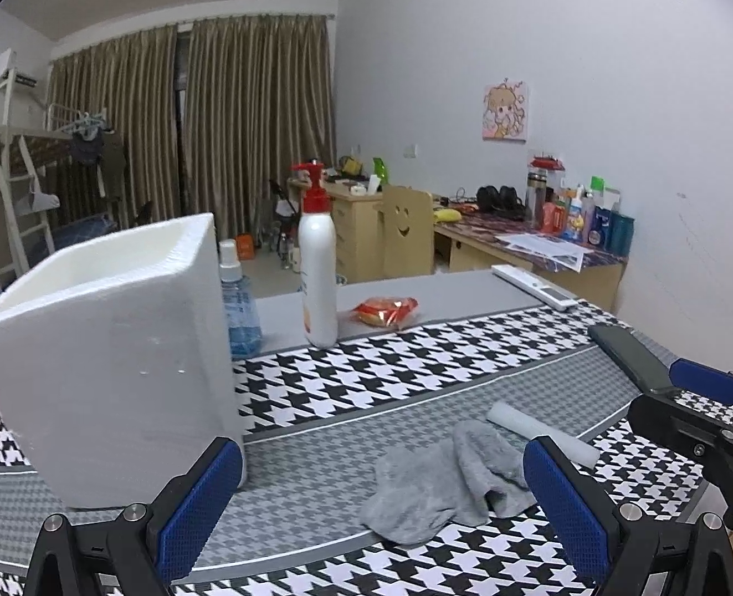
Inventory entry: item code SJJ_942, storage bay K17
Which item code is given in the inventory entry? SJJ_942
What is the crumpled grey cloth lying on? It is lying on the patterned table cover.
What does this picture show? It shows a gripper's view of assorted household items on a patterned tabletop in a room with desks, curtains and a bunk bed.
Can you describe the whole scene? A table with a black, white and grey patterned cover holds a white box, some bottles, a red packet and a crumpled grey cloth, with dark gripper parts with blue pads at the bottom edge. Behind it is a room with cluttered desks along a pale wall, long striped curtains and a bunk bed frame on the left.
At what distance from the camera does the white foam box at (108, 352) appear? 13.1 cm
